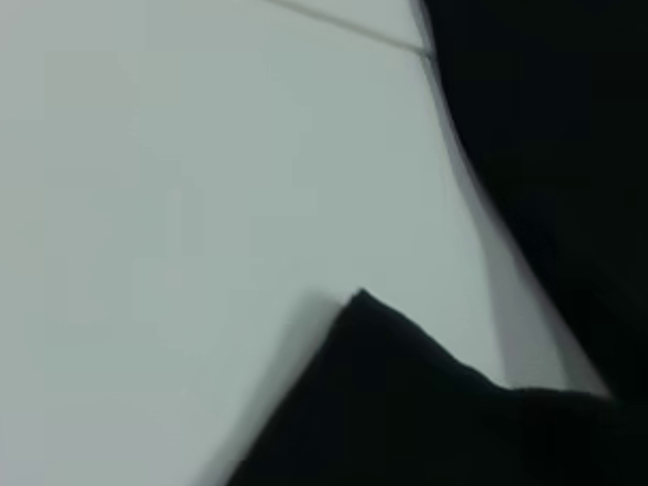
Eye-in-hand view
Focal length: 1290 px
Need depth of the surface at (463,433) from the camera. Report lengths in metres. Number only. 0.297
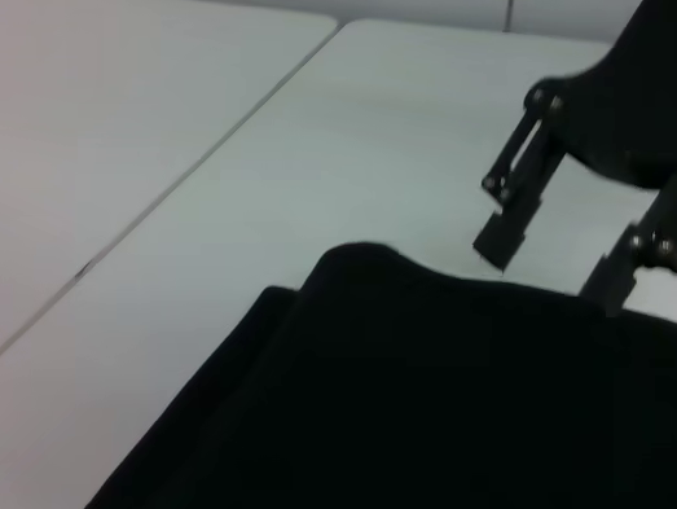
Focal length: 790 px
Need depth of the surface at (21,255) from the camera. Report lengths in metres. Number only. 0.462
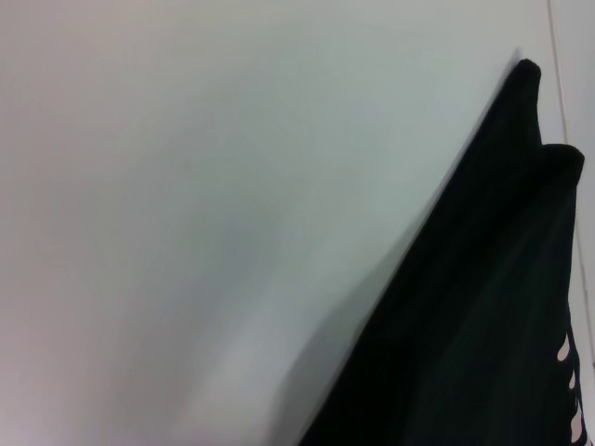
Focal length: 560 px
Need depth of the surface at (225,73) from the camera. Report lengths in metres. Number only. 0.139
